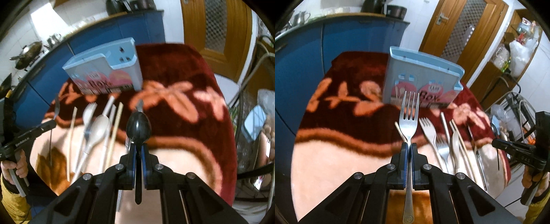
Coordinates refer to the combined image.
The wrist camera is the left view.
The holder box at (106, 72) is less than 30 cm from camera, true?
Yep
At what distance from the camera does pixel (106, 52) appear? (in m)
Approximately 0.219 m
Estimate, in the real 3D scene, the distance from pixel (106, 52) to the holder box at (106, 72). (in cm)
Approximately 6.8 cm
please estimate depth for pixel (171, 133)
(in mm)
Approximately 169 mm
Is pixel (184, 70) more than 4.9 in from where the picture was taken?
Yep
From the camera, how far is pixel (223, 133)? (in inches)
Approximately 5.6 in
